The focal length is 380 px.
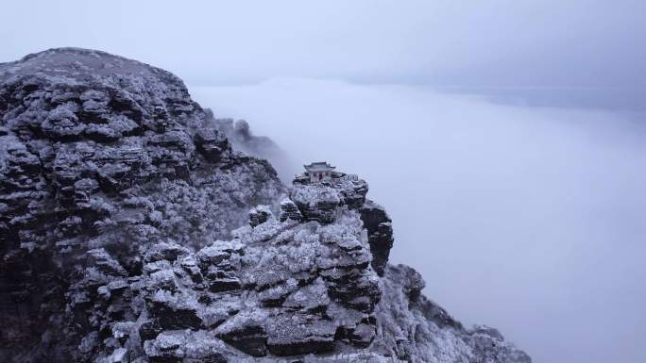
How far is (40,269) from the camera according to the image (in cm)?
4666

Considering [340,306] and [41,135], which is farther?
[41,135]

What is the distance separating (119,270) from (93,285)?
10.2 feet

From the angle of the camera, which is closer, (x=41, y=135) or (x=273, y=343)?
(x=273, y=343)

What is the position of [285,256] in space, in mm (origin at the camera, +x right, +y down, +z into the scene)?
(-3420, 6926, 34750)

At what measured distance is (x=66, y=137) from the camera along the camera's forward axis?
2067 inches

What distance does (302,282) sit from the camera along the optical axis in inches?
1316

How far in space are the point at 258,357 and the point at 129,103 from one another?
45.1 metres

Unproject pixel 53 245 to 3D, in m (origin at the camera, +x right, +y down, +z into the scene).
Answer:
(-33.72, 8.03, 47.41)

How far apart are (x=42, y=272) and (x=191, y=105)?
36067 mm

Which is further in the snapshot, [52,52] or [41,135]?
[52,52]

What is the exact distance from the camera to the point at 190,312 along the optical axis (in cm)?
3116

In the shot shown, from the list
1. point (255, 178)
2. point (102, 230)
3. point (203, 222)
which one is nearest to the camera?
point (102, 230)

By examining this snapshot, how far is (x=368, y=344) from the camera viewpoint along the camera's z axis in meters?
31.7

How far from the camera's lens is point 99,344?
43312 mm

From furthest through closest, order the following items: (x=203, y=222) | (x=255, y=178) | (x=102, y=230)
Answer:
(x=255, y=178) → (x=203, y=222) → (x=102, y=230)

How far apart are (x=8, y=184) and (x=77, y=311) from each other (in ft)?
60.2

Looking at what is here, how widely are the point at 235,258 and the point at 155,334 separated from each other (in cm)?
880

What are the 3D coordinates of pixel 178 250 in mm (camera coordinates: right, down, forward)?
(-14735, 7008, 38531)

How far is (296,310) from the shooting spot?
3203cm

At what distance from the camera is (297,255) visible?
34.6 meters

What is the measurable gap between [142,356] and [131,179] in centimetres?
2952

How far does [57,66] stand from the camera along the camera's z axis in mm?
60562
